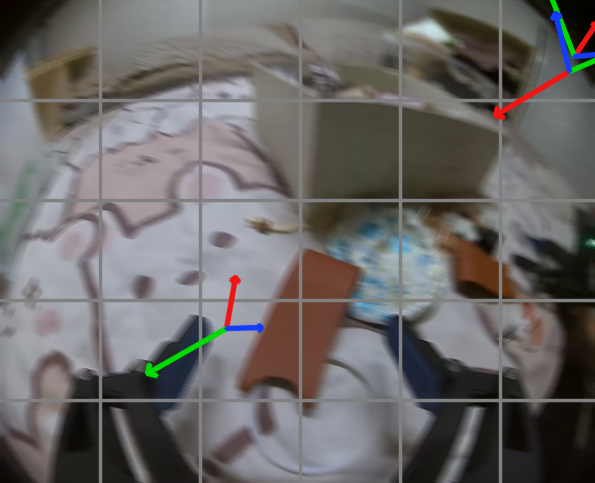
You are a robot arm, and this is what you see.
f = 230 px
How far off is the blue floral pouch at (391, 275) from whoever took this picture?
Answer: 17.3 cm
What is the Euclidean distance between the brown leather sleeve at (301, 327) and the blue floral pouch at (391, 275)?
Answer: 8.7 cm
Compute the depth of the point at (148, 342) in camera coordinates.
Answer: 12.5 cm
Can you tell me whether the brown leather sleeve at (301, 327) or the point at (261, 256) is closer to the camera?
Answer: the brown leather sleeve at (301, 327)
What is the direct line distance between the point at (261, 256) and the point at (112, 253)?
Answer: 14.4 cm
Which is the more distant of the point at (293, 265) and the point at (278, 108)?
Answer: the point at (278, 108)
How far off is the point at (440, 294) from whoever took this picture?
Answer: 15.5 cm
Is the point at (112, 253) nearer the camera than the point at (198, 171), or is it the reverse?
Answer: the point at (112, 253)
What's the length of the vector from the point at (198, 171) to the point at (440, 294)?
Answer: 28.5 cm
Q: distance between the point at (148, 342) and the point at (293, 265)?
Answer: 11.7 cm
